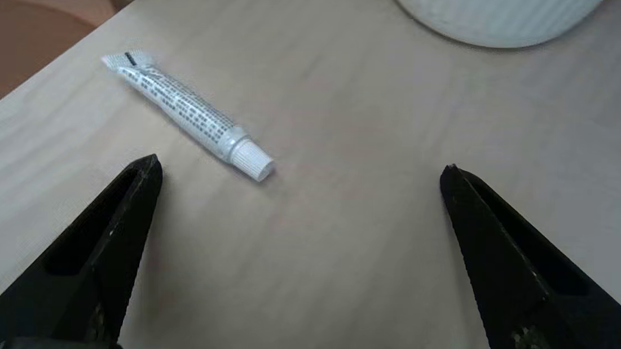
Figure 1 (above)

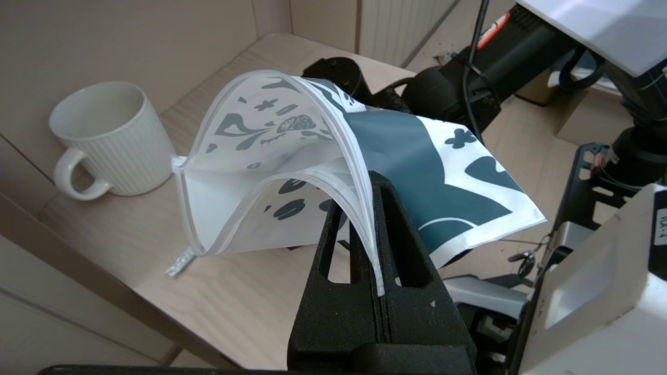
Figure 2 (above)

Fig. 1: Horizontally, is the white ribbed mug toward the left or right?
right
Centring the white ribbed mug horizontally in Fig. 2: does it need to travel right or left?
right
